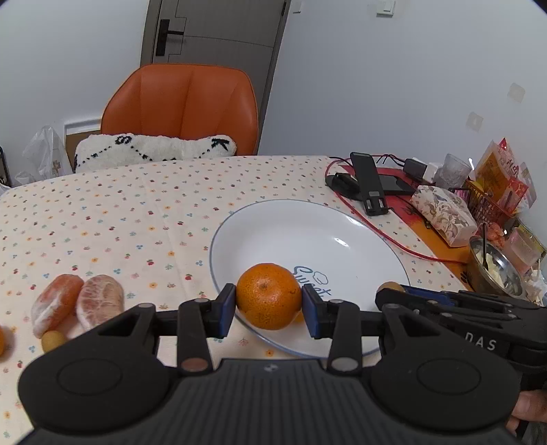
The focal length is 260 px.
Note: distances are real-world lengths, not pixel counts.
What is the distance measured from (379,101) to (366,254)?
923 millimetres

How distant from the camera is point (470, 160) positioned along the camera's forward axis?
63.9 cm

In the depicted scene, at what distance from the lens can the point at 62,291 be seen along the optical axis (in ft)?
0.499

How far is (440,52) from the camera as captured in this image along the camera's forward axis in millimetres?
637

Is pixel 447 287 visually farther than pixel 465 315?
Yes

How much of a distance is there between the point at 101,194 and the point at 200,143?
0.381 meters

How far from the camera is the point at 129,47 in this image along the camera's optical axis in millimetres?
1047

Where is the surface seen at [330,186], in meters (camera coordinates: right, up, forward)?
(0.106, 0.068, 0.470)

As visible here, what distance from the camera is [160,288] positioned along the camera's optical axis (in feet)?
0.734

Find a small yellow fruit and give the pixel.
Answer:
(53, 340)

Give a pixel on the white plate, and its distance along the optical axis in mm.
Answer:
[273,219], 305 mm

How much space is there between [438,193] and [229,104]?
58.1 centimetres

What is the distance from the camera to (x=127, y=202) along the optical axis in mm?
317

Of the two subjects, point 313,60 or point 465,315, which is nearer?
point 465,315

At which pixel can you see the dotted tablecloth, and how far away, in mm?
(118, 212), 296 mm

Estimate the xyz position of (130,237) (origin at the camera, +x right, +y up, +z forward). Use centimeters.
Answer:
(-16.7, -1.6, 26.7)

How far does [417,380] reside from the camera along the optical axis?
0.047m

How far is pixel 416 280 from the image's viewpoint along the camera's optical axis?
0.305m

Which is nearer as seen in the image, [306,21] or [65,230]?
[65,230]

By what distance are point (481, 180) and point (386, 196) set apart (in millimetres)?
394
